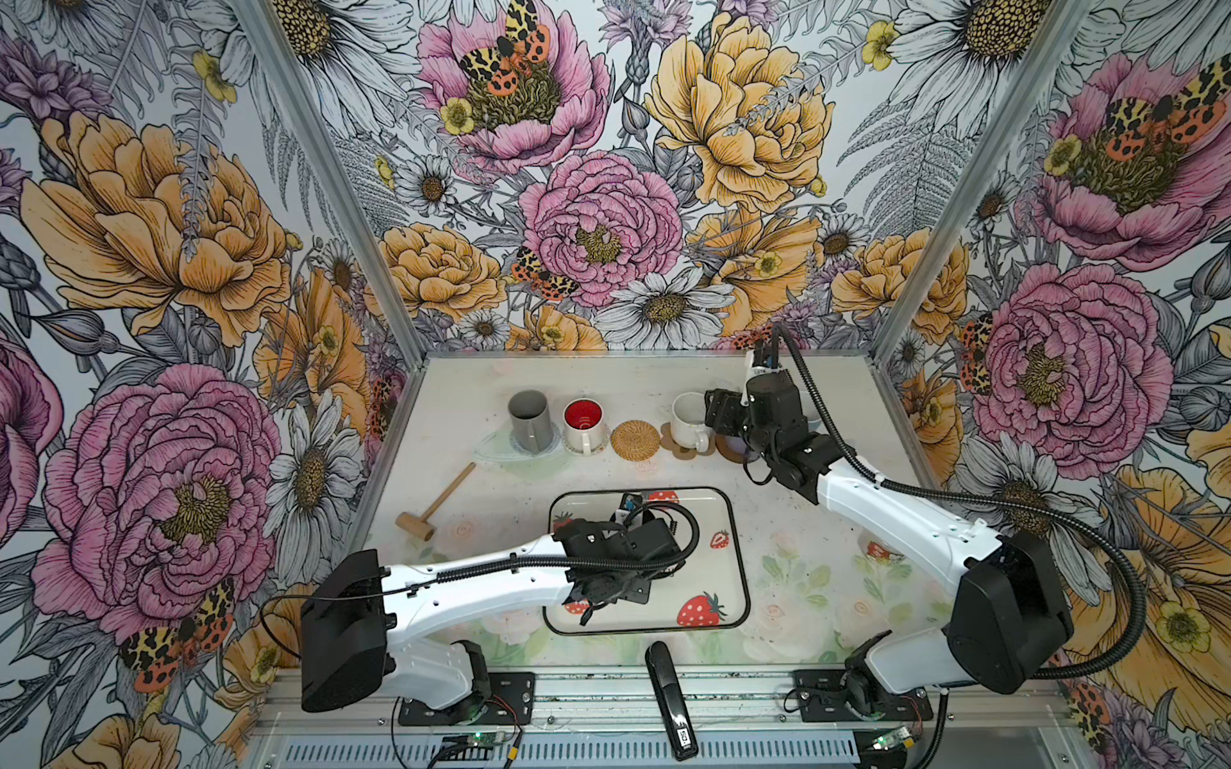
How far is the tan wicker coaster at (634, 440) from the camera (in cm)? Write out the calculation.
Real span ≈ 10.9 cm
Edges: (618, 424), (651, 457)
Span in the image = √((651 − 618)² + (457 − 424)²) = 47 px
Focal length ≈ 490 px
Distance = focal length × real span / span in the image = 490 × 10.9 / 47 = 113.6 cm
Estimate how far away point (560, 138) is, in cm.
89.5
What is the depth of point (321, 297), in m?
0.90
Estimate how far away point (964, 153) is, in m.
0.92
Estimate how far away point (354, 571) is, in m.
0.44
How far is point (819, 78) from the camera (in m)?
0.83
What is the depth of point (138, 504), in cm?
56.2
